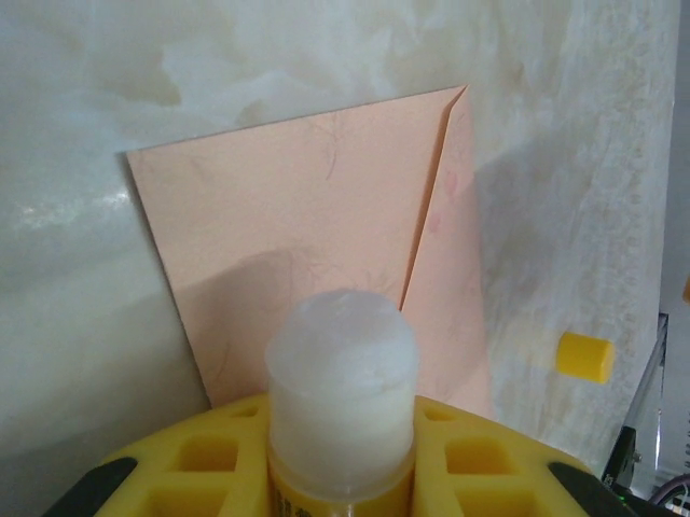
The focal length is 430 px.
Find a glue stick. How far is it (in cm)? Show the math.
Location: (343, 354)
Opposite edges: (271, 403), (413, 403)
Size in pixels = 413 - 271 = 142 px
Actual size: about 2.0 cm
Depth = focal length * actual size / size in pixels = 430 * 2.0 / 142 = 6.1 cm
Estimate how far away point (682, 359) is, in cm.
58.2
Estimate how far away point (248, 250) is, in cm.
8.9
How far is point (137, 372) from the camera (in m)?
0.076
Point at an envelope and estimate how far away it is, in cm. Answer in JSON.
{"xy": [270, 215], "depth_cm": 9.2}
